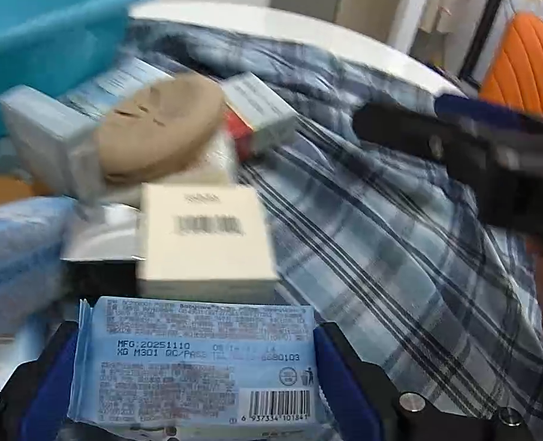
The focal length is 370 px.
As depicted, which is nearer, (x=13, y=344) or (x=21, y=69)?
(x=13, y=344)

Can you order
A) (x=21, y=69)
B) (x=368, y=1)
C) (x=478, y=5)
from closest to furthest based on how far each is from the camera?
(x=21, y=69) < (x=368, y=1) < (x=478, y=5)

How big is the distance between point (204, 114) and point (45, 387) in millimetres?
139

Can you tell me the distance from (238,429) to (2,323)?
88mm

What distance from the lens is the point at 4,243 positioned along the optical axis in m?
0.099

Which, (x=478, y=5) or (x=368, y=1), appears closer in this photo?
(x=368, y=1)

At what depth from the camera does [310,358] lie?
109 mm

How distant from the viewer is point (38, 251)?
0.376ft

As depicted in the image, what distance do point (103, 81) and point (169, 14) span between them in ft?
0.935

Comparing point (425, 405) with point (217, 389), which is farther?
point (217, 389)

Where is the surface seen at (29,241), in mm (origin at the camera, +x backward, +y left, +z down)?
(-110, 85, 7)

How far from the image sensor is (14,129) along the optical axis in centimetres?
14.6

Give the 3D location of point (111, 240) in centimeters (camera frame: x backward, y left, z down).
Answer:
(-13.3, 6.2, 0.8)

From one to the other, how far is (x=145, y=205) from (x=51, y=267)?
0.046 metres

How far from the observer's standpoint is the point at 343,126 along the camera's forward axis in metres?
0.263

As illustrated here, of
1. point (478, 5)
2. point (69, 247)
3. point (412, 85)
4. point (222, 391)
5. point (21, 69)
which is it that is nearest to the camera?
point (222, 391)

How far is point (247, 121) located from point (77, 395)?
18.2cm

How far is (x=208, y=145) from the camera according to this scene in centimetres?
17.2

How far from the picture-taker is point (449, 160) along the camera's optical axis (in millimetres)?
104

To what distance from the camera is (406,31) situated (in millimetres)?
1934

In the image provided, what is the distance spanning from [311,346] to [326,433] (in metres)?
0.060

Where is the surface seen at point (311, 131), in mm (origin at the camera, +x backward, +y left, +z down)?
(-257, -30, -63)

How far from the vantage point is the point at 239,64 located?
11.23 inches
